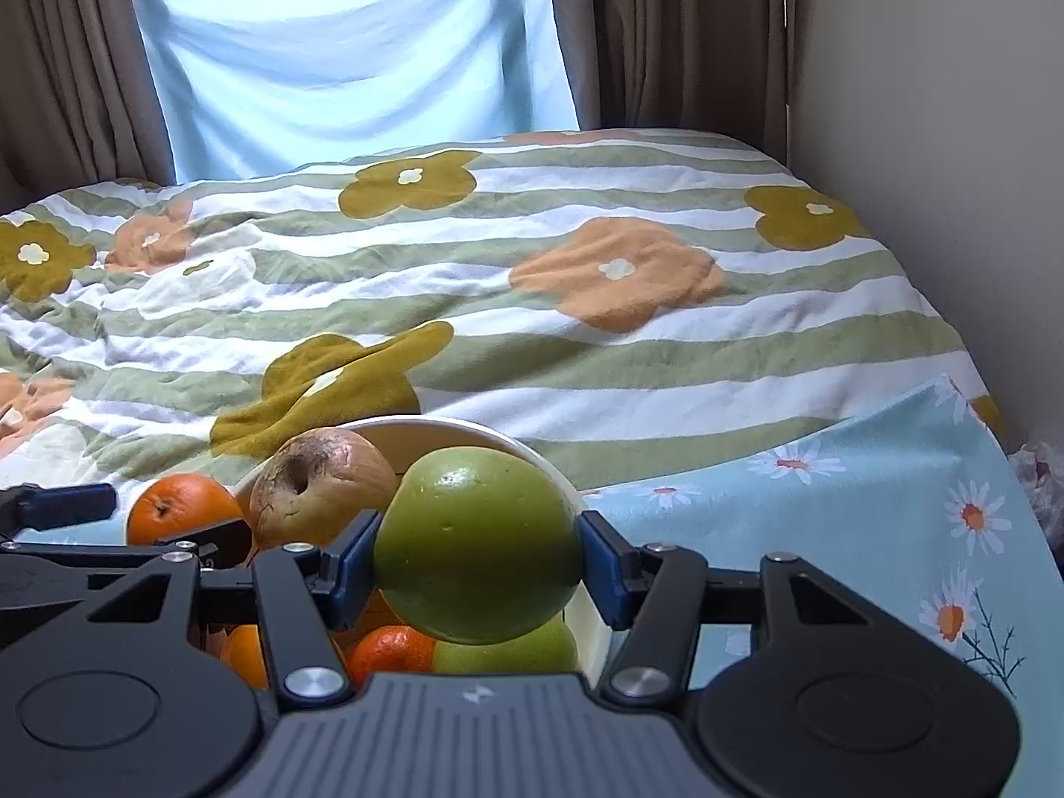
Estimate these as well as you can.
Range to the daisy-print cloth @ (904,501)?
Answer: 24 centimetres, roughly.
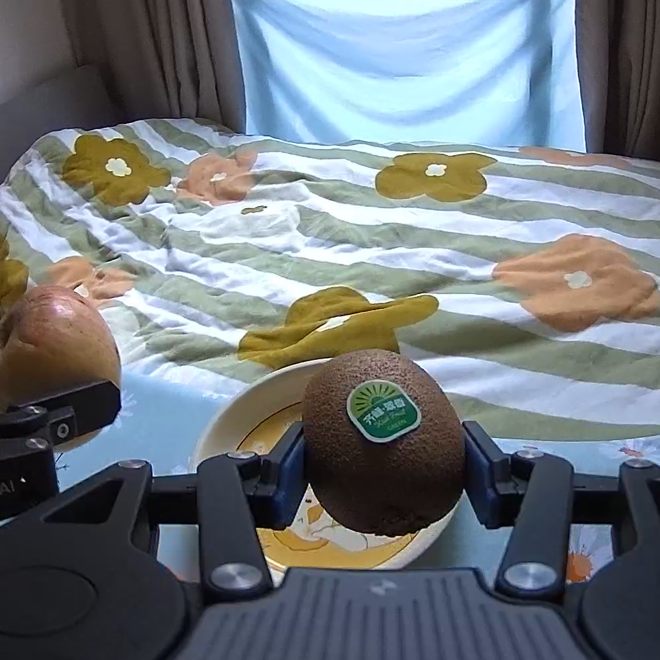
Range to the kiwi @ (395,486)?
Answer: 12 centimetres, roughly.
